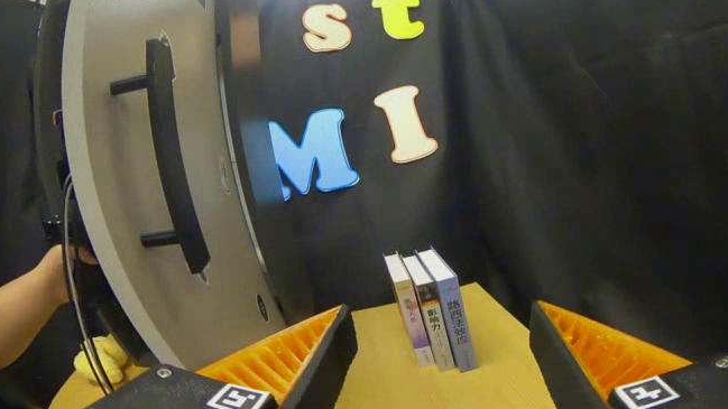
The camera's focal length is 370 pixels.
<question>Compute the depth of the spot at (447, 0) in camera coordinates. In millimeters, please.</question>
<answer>Around 1168 mm</answer>
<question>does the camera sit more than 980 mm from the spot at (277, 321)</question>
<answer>No</answer>
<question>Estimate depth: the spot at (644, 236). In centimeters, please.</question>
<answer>Around 60.9 cm</answer>
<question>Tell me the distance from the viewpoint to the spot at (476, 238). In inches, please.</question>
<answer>Around 43.7 in</answer>
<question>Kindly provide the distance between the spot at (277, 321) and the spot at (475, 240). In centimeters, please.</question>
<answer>Around 79.3 cm</answer>
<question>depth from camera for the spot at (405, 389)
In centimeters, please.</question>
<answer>Around 60.1 cm</answer>
